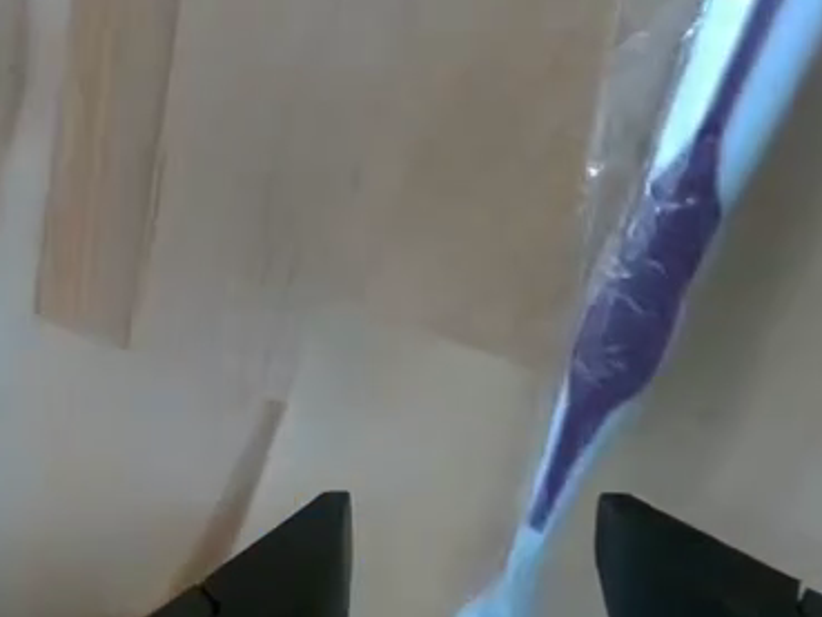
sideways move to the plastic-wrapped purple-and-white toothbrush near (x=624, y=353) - 0.8 in to the right
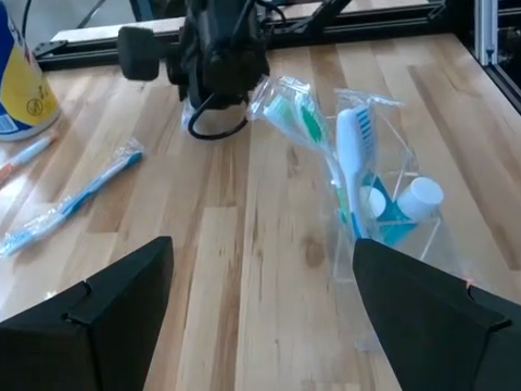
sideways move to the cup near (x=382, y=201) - 3.6 in to the right
